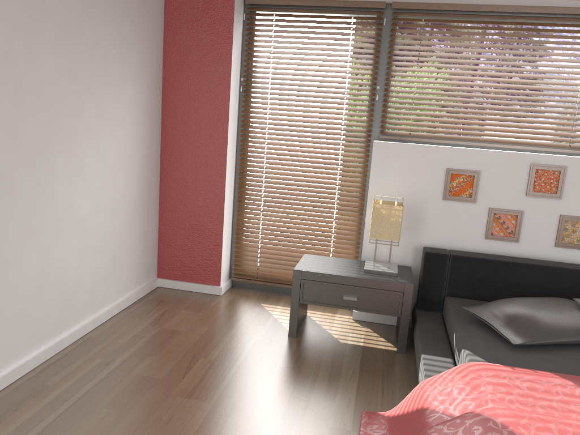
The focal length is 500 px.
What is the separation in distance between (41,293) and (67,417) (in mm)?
673

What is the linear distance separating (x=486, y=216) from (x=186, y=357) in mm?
1988

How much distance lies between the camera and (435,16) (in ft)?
10.7

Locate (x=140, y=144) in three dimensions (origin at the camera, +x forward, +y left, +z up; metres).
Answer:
(3.30, 0.98, 0.48)

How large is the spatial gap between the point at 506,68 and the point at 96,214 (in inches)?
106

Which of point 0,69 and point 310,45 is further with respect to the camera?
point 310,45

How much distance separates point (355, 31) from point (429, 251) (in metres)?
1.58

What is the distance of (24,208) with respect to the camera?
2.30m

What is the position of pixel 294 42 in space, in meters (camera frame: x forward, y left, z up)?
(3.47, -0.03, 1.21)

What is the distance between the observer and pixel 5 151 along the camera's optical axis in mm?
2153

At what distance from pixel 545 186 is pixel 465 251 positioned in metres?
0.61

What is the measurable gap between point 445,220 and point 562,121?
1.00 m

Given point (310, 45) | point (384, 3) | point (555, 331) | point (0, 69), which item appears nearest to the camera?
point (0, 69)

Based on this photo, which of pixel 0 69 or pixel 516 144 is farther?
pixel 516 144

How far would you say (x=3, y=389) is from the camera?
89.1 inches

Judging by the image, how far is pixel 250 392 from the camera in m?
2.39

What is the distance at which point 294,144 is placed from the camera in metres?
3.59

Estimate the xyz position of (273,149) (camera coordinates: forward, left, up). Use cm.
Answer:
(361, 12, 49)

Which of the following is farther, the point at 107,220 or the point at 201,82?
the point at 201,82

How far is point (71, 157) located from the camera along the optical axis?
260 cm

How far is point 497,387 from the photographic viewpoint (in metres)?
1.92

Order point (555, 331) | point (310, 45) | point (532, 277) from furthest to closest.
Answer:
point (310, 45)
point (532, 277)
point (555, 331)

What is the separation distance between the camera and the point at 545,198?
10.0 ft
